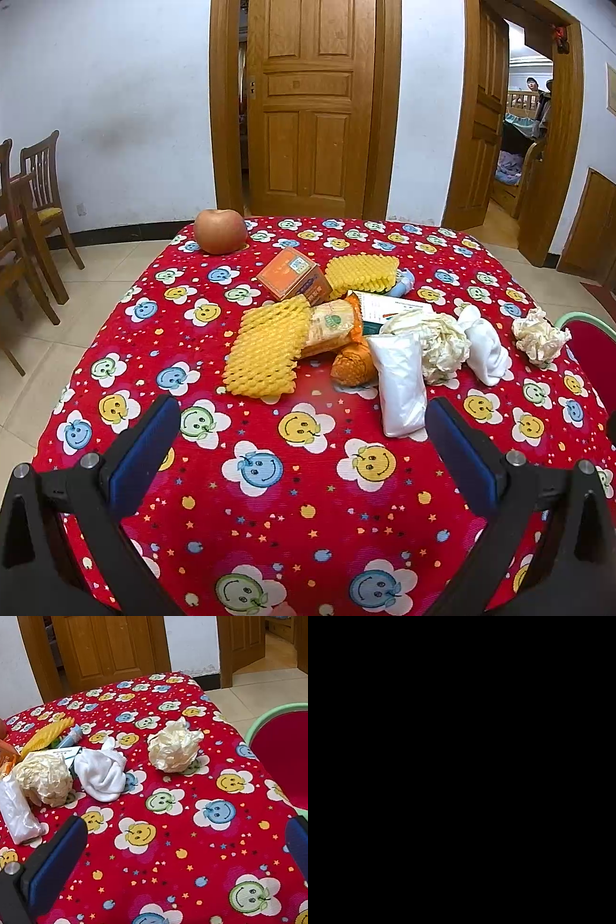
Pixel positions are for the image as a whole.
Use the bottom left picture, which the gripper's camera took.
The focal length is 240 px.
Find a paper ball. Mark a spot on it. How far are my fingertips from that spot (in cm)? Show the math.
Where the fingertips would meet: pixel (187, 815), depth ≈ 12.9 cm
Paper ball: pixel (175, 746), depth ≈ 24.1 cm
Ahead = object depth - fingertip depth = 24.1 - 12.9 = 11.2 cm
Right of the fingertips ≈ -1.1 cm
Down from the fingertips ≈ -4.0 cm
Distance = √(ahead² + right² + down²) = √(11.2² + (-1.1)² + (-4.0)²) = 11.9 cm
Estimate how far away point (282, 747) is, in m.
0.408
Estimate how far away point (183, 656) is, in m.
1.571
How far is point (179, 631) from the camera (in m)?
1.460
